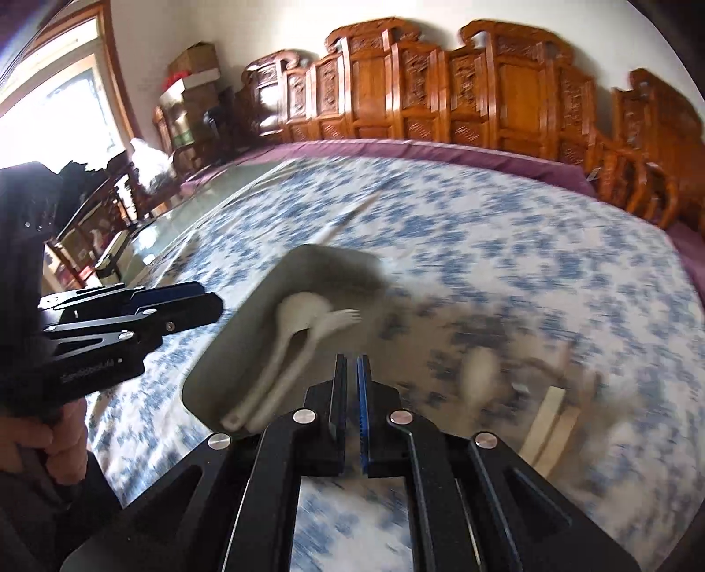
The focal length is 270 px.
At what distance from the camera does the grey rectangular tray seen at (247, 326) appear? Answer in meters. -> 0.251 m
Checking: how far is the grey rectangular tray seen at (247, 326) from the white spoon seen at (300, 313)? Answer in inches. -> 2.1 in
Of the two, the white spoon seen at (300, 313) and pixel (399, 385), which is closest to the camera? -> Pixel (399, 385)
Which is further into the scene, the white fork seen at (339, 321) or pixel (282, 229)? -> Pixel (282, 229)
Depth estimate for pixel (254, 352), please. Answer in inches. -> 10.4 in
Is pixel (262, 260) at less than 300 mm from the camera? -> No
